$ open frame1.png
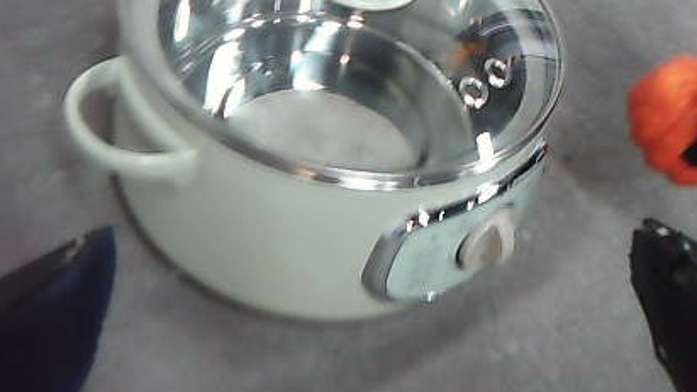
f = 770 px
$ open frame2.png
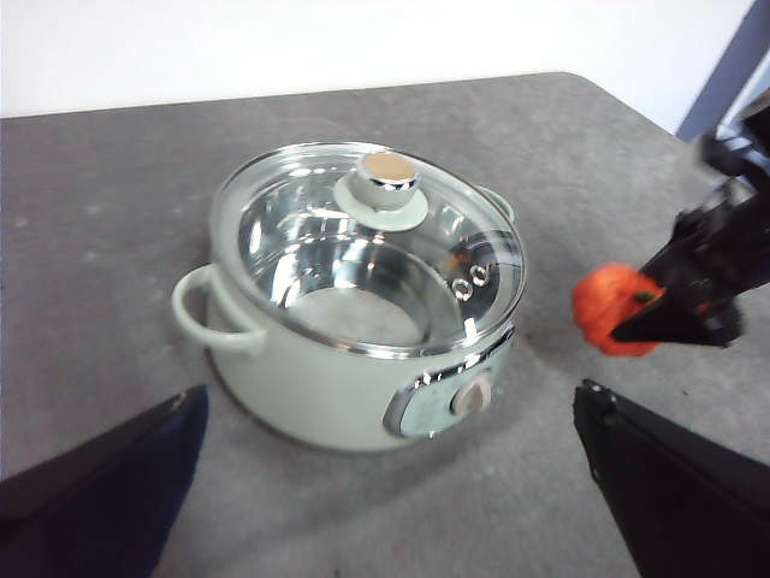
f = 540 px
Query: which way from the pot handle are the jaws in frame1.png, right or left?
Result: right
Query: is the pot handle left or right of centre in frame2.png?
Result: left
